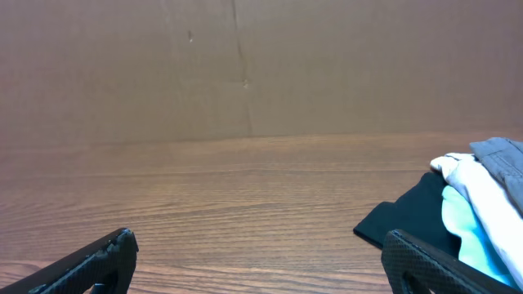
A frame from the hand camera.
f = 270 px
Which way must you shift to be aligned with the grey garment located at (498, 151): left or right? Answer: Right.
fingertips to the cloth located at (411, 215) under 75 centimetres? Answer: Yes.
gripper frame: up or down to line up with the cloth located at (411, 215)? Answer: Down.
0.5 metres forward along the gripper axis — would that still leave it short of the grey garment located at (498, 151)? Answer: No.
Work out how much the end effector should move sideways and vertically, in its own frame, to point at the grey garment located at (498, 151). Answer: Right by 30.7 centimetres / down by 7.6 centimetres.
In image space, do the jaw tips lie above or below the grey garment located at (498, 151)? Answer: Below.
